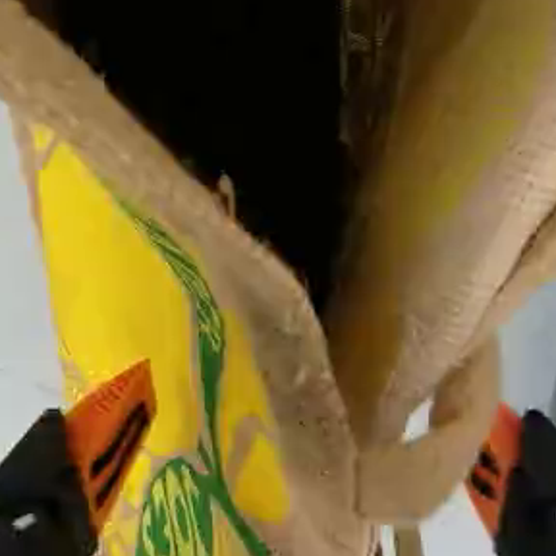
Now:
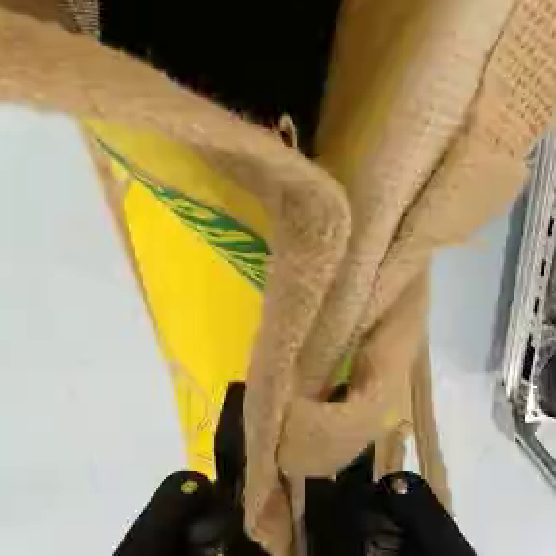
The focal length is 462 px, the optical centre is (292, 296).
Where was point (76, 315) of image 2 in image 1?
out of view
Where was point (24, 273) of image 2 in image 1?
out of view
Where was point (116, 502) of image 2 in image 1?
out of view
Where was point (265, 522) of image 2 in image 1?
moved
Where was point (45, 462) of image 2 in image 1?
out of view
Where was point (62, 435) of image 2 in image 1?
out of view
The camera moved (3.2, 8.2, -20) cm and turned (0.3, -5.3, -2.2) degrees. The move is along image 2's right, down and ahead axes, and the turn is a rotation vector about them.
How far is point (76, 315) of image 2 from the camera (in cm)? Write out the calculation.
Match in image 1: out of view, so can't triangulate
Depth by eye ≈ 59.7 cm
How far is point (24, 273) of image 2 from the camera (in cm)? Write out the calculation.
Match in image 1: out of view, so can't triangulate
Depth by eye ≈ 56.9 cm
